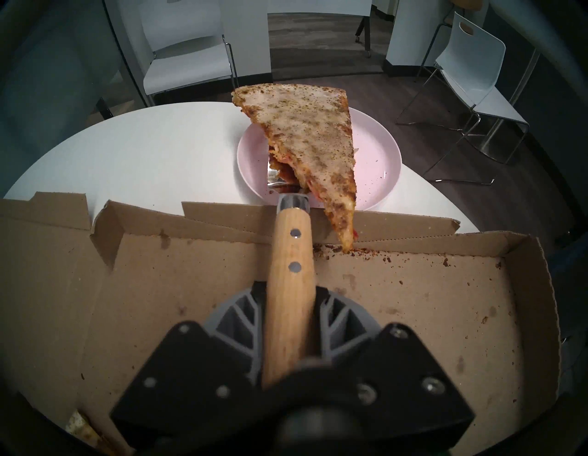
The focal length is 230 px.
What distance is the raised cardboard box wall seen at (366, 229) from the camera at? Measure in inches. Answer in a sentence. From the lens, the raised cardboard box wall seen at (366, 229) is about 7.7 in away.
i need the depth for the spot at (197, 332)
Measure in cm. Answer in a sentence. In camera coordinates, the spot at (197, 332) has a depth of 7.5 cm.
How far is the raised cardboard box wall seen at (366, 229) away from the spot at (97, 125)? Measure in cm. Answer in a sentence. The distance from the raised cardboard box wall seen at (366, 229) to the spot at (97, 125) is 45.6 cm.
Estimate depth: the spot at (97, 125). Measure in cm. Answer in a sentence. The depth of the spot at (97, 125) is 32.1 cm.
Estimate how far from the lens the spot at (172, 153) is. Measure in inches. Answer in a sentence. Seen from the camera, the spot at (172, 153) lies at a depth of 11.2 in.
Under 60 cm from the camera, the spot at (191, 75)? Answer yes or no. no
